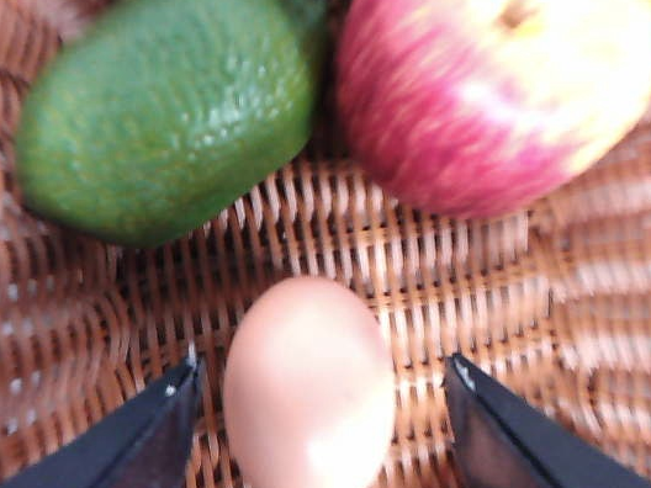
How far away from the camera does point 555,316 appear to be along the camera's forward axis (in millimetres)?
178

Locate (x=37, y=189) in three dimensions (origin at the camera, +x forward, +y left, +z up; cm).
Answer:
(12.3, 6.2, 1.2)

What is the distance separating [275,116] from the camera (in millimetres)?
129

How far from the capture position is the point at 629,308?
16.0cm

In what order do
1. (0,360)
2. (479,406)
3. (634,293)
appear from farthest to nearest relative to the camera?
(634,293), (0,360), (479,406)

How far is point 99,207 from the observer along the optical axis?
12.4 centimetres

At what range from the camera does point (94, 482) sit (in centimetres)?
7.8

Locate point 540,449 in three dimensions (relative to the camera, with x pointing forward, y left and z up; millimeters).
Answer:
(86, -33, -31)

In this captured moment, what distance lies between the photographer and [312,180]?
0.17 meters

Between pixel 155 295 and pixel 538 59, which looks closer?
pixel 538 59

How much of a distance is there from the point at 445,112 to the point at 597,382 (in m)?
0.11

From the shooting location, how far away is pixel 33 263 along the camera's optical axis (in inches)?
5.44

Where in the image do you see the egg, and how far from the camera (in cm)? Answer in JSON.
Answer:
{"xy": [310, 392], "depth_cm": 13.1}

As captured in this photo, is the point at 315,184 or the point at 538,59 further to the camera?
the point at 315,184

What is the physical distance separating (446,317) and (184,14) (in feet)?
0.38

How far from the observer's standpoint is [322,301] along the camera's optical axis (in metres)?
0.14

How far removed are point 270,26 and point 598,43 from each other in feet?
0.22

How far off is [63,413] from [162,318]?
3.8cm

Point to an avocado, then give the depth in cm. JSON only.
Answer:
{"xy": [171, 97], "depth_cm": 11.7}
